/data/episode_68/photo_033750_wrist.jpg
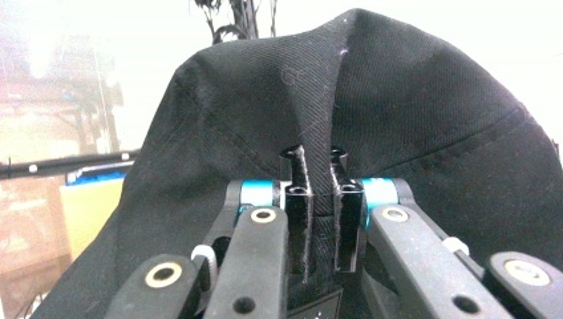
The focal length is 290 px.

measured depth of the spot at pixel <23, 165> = 82.4 centimeters
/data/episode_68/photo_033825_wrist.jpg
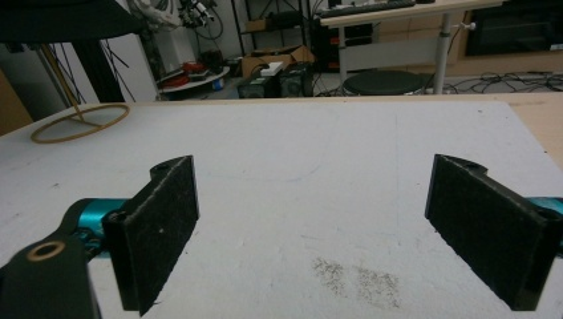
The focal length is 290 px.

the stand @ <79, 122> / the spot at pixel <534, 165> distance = 65.3 centimeters
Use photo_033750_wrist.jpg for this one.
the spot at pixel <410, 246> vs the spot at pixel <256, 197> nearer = The spot at pixel <410, 246>
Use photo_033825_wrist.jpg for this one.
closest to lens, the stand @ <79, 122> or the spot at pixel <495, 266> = The spot at pixel <495, 266>
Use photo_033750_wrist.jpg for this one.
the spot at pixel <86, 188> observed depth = 147.9 centimeters
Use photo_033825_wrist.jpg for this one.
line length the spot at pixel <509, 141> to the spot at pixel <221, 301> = 29.0 centimeters
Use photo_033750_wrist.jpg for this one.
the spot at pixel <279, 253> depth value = 6.1 centimeters
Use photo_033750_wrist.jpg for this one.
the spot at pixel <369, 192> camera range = 8.6 centimeters
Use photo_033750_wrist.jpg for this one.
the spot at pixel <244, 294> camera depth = 5.1 centimeters
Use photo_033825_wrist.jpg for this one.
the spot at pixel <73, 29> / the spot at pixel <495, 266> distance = 49.4 centimeters
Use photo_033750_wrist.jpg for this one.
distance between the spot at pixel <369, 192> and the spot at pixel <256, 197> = 3.4 centimeters
